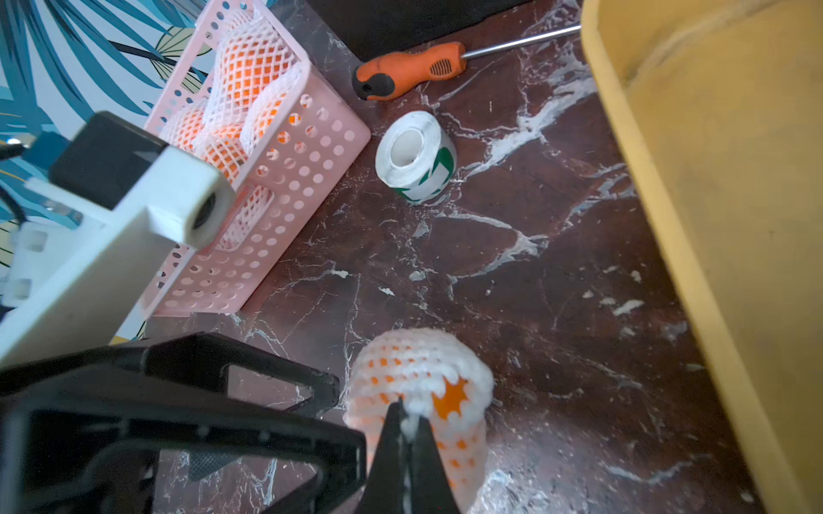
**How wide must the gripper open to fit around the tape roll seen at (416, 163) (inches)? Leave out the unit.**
2.3

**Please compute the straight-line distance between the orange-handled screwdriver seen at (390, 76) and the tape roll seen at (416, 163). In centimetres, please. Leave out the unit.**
8.8

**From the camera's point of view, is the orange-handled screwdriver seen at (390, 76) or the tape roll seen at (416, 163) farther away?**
orange-handled screwdriver

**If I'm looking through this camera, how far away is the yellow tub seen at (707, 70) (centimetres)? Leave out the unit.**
13.7

